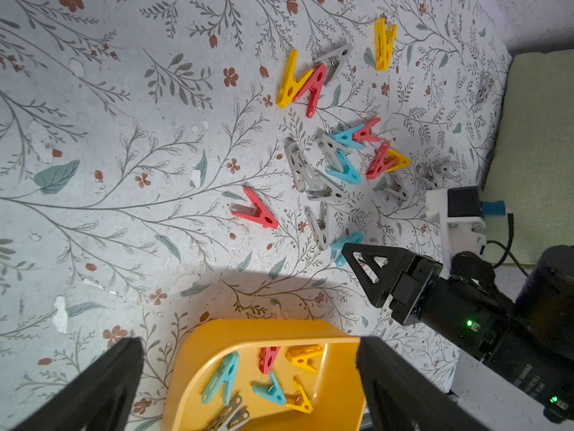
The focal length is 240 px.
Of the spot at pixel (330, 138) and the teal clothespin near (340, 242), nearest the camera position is the spot at pixel (330, 138).
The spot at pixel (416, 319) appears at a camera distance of 28.0 cm.
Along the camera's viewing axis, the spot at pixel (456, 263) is 26.8 cm out.
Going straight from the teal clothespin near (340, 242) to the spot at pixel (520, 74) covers 53.4 cm.
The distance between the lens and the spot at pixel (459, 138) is 50.6 cm.
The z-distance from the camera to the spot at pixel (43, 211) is 15.5 cm.
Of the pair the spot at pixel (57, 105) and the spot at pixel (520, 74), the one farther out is the spot at pixel (520, 74).
